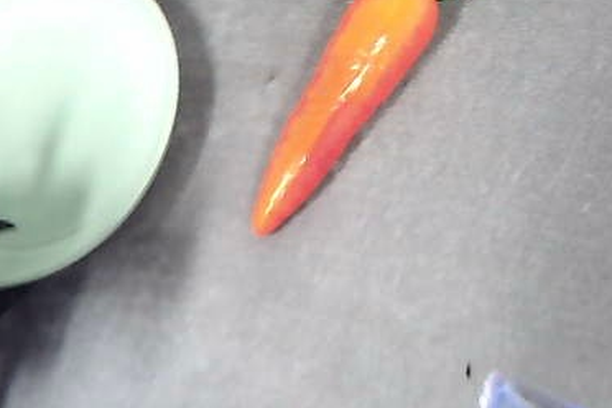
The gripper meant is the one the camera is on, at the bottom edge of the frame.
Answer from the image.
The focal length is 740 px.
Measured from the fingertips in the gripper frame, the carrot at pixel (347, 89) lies 2.1 inches to the right, 0.7 inches up and 9.2 inches forward.
